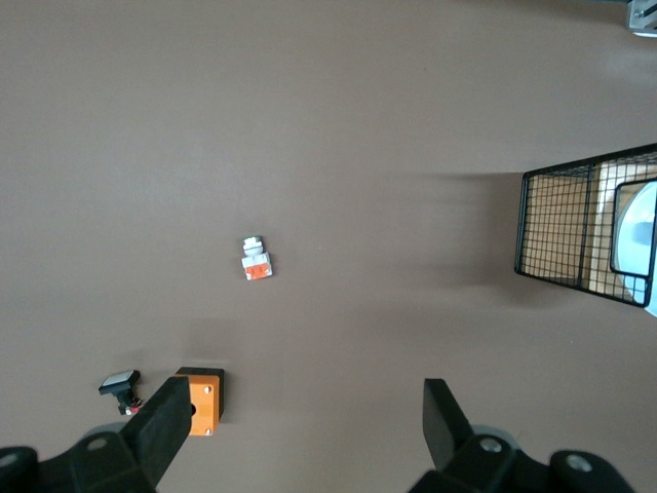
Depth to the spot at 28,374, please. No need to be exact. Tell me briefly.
Relative to the camera, the spot at 28,374 sits at a depth of 62 centimeters.
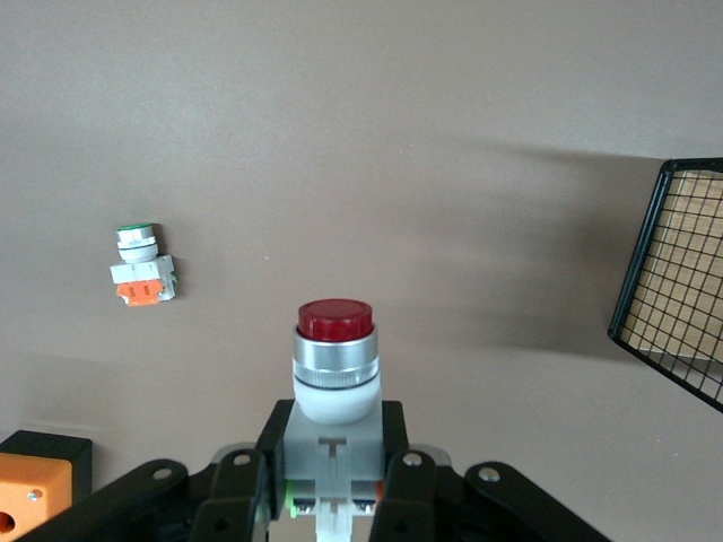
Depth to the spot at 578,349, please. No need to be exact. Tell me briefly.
Relative to the camera, the spot at 578,349 sits at a depth of 39 centimeters.
